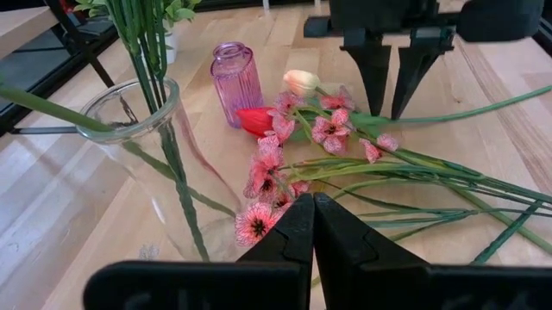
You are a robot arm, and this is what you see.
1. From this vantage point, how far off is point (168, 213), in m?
0.166 m from the camera.
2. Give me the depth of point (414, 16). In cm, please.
Its depth is about 22.4 cm.
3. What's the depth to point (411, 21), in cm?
About 23.0 cm from the camera.
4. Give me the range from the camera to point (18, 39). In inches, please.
The camera is 8.6 in from point (18, 39).
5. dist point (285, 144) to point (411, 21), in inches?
6.3 in or so.
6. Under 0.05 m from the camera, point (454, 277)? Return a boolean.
True
